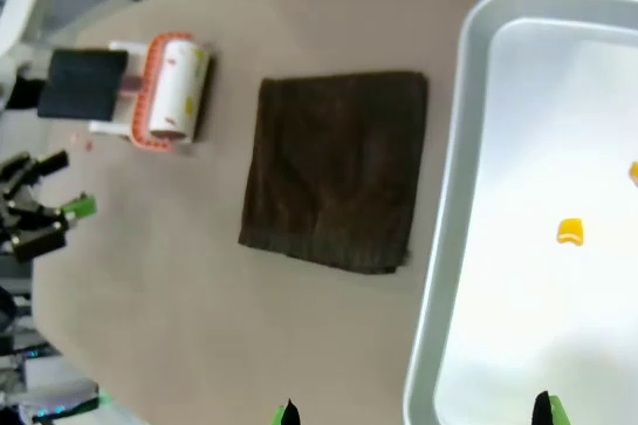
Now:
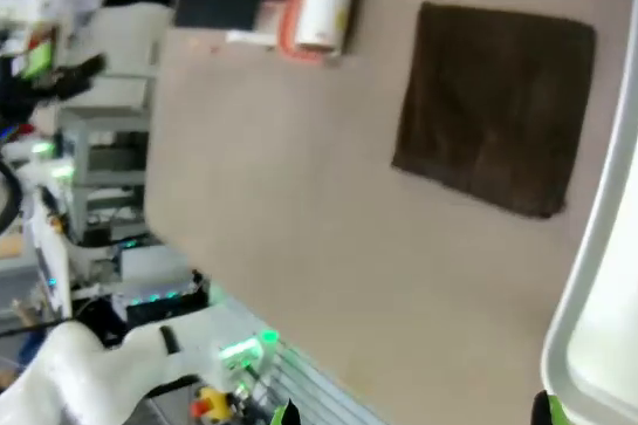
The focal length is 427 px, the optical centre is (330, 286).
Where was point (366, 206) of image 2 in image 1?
[221, 287]
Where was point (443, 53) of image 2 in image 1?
[282, 125]
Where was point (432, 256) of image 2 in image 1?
[285, 330]
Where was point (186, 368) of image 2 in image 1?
out of view
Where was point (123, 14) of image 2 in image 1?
[24, 118]
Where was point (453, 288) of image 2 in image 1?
[309, 359]
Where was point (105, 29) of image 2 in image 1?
[12, 131]
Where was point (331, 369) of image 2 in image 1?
out of view
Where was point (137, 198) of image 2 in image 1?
hidden
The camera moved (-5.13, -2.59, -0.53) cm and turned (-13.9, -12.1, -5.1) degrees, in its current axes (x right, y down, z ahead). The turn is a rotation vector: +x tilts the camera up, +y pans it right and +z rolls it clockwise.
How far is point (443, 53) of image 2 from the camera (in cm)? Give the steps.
In image 1: (282, 125)
Lens distortion: too large to triangulate
Estimated depth ~ 32.2 cm
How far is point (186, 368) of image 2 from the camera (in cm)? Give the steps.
In image 1: out of view, so can't triangulate
Estimated depth ~ 74.0 cm
